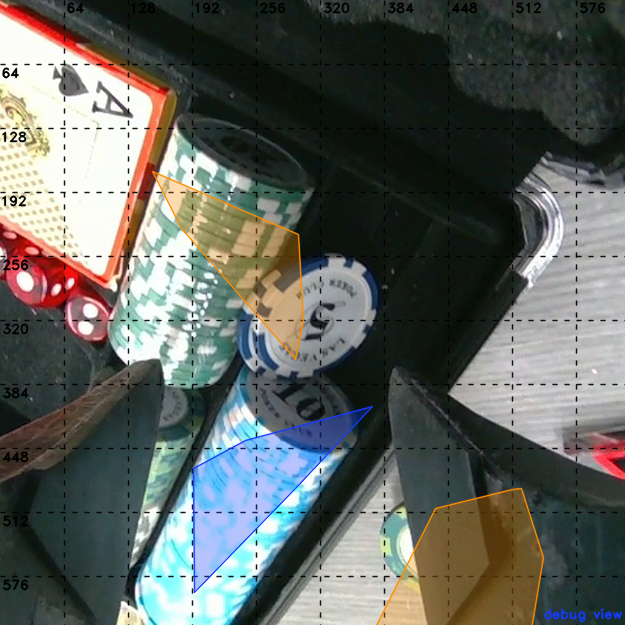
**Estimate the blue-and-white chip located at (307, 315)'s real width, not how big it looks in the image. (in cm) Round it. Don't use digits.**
five centimetres

